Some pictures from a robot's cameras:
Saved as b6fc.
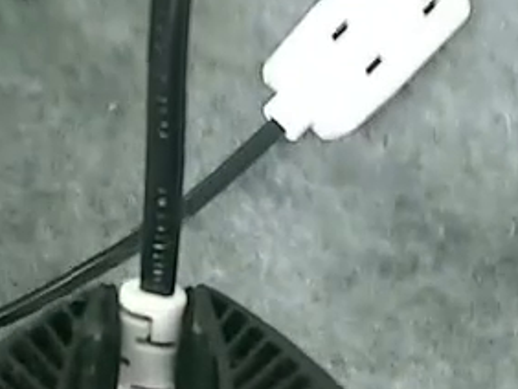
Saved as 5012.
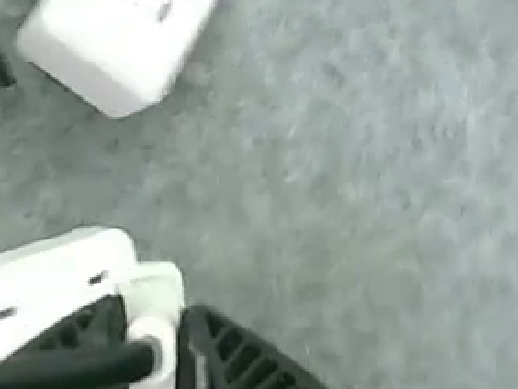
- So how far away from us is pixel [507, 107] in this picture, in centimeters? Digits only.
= 27.7
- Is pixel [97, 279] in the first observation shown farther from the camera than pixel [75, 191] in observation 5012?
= yep
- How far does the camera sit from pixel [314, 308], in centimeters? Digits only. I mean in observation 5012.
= 24.0
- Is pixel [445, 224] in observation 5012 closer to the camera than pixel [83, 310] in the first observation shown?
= nope
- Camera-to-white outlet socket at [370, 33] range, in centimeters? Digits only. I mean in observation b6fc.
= 22.9
